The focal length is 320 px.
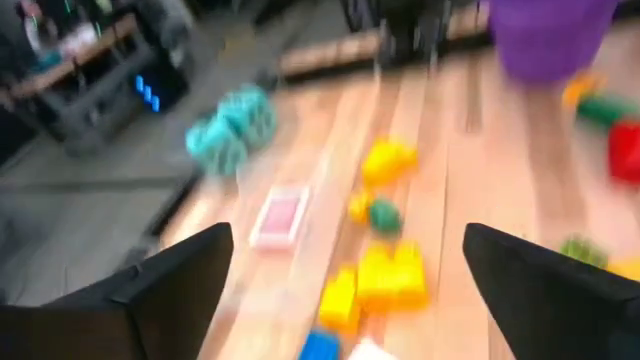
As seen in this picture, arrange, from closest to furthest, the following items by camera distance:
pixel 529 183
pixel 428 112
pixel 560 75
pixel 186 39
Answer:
pixel 529 183 → pixel 560 75 → pixel 428 112 → pixel 186 39

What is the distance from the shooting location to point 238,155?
0.582 meters

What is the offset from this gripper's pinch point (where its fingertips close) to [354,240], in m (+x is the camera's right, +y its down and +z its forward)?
(0.030, 0.051, 0.288)

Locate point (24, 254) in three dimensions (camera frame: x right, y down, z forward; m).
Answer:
(-2.314, 0.555, 2.492)

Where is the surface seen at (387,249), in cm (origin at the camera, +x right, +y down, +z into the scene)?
(7.4, 7.5, 36.9)

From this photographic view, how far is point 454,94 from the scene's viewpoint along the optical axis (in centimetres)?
52.8

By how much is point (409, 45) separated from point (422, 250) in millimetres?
415

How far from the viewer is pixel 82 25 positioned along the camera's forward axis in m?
3.216

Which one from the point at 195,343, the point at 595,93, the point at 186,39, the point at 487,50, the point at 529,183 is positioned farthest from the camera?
the point at 186,39

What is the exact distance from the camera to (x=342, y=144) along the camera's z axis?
0.545 metres

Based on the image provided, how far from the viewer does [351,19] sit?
2.399 m

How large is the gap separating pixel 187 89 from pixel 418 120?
379.5 centimetres

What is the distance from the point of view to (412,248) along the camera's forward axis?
1.094ft

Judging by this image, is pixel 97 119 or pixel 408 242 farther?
pixel 97 119

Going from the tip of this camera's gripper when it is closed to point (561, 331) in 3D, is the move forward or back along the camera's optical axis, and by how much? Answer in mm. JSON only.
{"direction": "back", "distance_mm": 40}

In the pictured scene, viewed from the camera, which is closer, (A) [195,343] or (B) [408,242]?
(A) [195,343]

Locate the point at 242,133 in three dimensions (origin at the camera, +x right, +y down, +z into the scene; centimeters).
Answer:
(-14.6, -9.2, 59.7)

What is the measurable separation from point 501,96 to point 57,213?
3498 millimetres

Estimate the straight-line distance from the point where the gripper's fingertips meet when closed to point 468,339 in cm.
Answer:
23.7

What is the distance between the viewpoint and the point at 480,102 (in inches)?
19.29

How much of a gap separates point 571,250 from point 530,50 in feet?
0.874

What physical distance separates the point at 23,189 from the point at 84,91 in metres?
1.445

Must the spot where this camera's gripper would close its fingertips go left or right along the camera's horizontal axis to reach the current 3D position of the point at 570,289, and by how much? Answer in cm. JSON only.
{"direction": "right", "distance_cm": 4.2}

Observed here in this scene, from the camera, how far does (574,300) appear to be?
0.066 m

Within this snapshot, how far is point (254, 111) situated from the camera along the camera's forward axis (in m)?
0.598

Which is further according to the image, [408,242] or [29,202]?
[29,202]

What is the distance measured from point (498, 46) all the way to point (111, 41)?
3.853 metres
